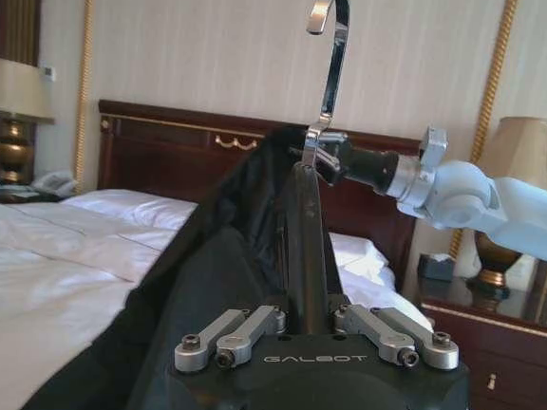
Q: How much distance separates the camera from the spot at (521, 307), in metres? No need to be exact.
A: 1.41 m
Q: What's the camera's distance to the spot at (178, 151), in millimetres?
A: 2212 mm
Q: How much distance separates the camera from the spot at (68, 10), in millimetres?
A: 2428 mm
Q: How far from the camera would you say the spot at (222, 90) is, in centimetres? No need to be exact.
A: 215 cm
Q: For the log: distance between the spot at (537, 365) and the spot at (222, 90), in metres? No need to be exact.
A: 1.93 m
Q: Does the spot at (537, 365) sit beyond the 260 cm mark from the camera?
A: no
